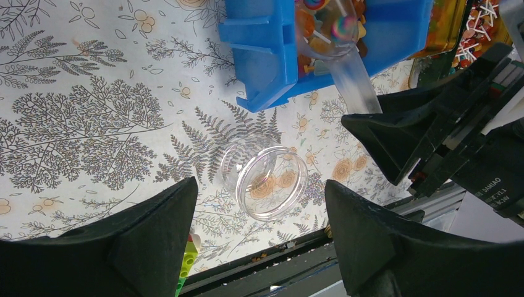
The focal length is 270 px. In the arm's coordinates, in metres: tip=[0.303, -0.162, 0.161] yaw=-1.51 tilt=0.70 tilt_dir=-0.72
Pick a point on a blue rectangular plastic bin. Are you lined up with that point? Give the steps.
Blue rectangular plastic bin: at (257, 29)
Spot straight below the gripper: (185, 119)
Error right in the picture: about 0.034 m
Error up in the picture: about 0.082 m
Picture right, in the arm's axes = (cos(yaw), sin(yaw)) = (cos(-1.51), sin(-1.51)) = (0.061, -0.998)
Picture up, in the arm's axes = (-sin(yaw), cos(yaw)) = (0.998, 0.061)
Move = error right * picture right + error up * picture up = 0.034 * (0.061, -0.998) + 0.082 * (0.998, 0.061) = (0.084, -0.029) m
Target = tip + move = (0.303, -0.162) + (0.084, -0.029) = (0.387, -0.191) m
Distance to move = sqrt(0.084^2 + (-0.029)^2) = 0.089 m
Lined up (within 0.02 m)? 0.089 >= 0.02, so no
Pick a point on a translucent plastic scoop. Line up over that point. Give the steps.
Translucent plastic scoop: at (326, 17)
Spot straight below the gripper: (185, 119)
Error right in the picture: about 0.119 m
Error up in the picture: about 0.095 m
Picture right, in the arm's axes = (cos(yaw), sin(yaw)) = (cos(-1.51), sin(-1.51)) = (0.061, -0.998)
Picture up, in the arm's axes = (-sin(yaw), cos(yaw)) = (0.998, 0.061)
Move = error right * picture right + error up * picture up = 0.119 * (0.061, -0.998) + 0.095 * (0.998, 0.061) = (0.102, -0.113) m
Target = tip + move = (0.303, -0.162) + (0.102, -0.113) = (0.405, -0.275) m
Distance to move = sqrt(0.102^2 + (-0.113)^2) = 0.152 m
Lined up already (within 0.02 m)? 0.152 >= 0.02, so no
